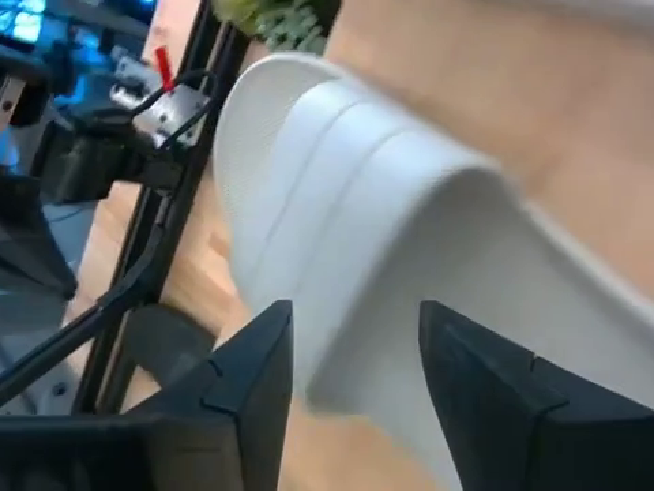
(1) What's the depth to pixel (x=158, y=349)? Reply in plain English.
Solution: The camera is separated from pixel (x=158, y=349) by 50.3 cm.
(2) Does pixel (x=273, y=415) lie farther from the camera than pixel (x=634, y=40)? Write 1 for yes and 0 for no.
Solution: 0
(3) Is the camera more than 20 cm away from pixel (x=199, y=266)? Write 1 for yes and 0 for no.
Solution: 1
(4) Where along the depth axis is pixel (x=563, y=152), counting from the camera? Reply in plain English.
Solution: In camera coordinates, pixel (x=563, y=152) has a depth of 16.9 cm.
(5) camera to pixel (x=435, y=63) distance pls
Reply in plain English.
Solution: The image puts pixel (x=435, y=63) at a depth of 19.9 cm.
